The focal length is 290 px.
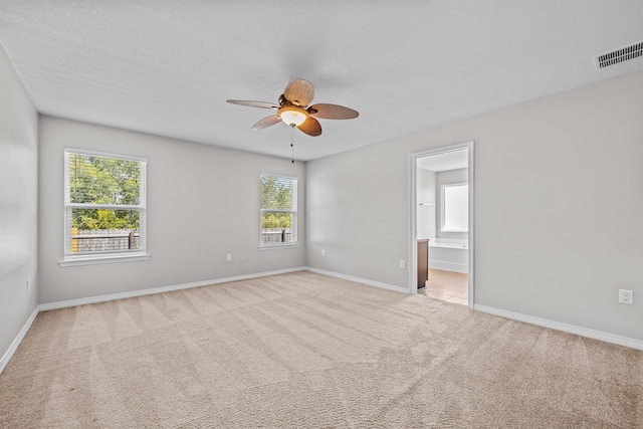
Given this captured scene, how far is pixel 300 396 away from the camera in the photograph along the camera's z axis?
1850 millimetres

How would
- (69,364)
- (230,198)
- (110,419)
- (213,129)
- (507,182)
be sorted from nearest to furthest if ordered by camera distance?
1. (110,419)
2. (69,364)
3. (507,182)
4. (213,129)
5. (230,198)

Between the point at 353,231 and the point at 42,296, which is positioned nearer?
the point at 42,296

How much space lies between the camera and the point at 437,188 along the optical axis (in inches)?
280

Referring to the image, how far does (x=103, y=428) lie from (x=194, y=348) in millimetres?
977

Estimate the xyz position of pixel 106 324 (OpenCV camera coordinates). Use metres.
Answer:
(-2.33, 1.19, 3.10)

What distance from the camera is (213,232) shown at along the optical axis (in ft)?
16.4

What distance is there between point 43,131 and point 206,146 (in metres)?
2.02

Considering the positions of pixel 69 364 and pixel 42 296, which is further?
pixel 42 296

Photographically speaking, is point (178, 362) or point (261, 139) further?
point (261, 139)

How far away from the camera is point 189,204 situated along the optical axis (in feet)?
15.5

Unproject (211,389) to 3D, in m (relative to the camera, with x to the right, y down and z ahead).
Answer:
(-0.74, 1.18, 1.93)

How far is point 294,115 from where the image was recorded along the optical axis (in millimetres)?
2512

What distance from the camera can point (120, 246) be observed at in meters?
4.18

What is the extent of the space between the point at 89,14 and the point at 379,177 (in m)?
3.94

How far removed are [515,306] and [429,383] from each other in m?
1.93

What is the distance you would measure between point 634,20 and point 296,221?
5267mm

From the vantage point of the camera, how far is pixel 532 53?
2256mm

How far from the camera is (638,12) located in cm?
180

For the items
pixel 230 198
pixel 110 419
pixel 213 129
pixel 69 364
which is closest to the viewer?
pixel 110 419

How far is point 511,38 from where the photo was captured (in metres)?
2.07

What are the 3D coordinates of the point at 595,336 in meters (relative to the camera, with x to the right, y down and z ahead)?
(2.61, 1.16, 2.72)

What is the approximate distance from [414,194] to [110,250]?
4538 mm
